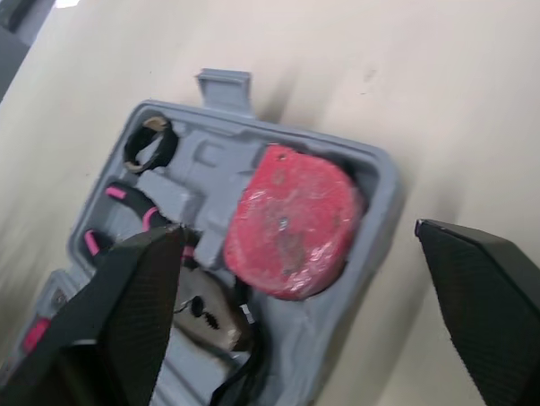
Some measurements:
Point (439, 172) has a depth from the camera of 5.1 inches.
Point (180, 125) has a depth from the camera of 8.5 inches.
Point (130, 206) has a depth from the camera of 8.6 inches.
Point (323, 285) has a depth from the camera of 4.9 inches.
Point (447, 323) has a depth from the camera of 3.4 inches.
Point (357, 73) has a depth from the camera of 6.5 inches.
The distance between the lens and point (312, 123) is 6.7 inches.
